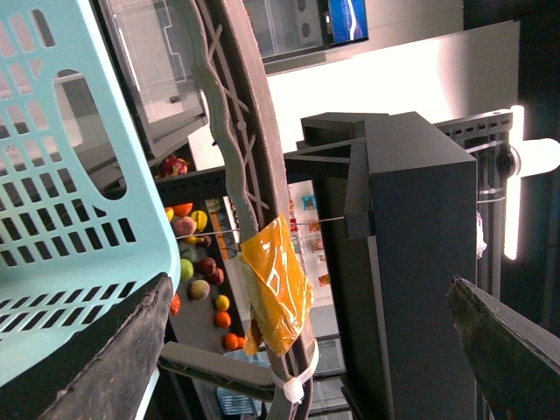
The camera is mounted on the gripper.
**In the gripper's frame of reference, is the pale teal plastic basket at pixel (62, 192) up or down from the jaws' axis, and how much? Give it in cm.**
down by 6.1

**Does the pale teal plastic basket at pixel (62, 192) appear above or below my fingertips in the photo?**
above

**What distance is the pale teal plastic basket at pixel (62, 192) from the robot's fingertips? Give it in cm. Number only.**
27.1

